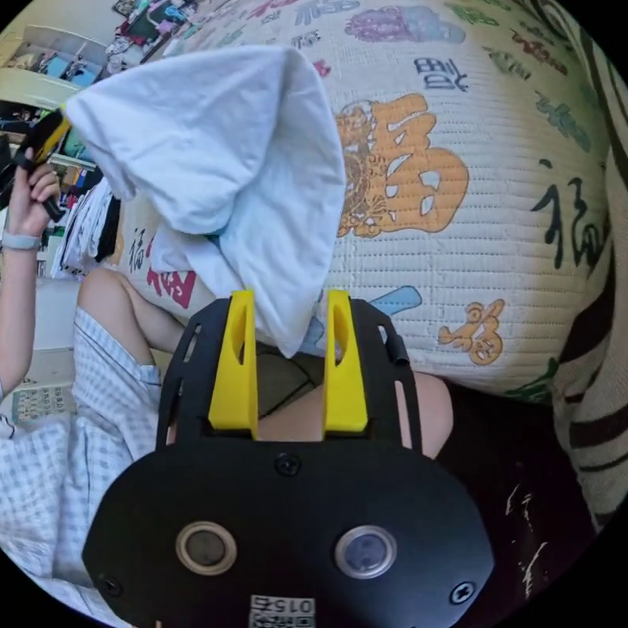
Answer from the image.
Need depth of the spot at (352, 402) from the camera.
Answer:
roughly 0.068 m
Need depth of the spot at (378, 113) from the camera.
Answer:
roughly 0.149 m
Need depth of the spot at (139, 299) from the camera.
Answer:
roughly 0.372 m
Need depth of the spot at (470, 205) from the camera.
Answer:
roughly 0.132 m
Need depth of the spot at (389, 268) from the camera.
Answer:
roughly 0.160 m
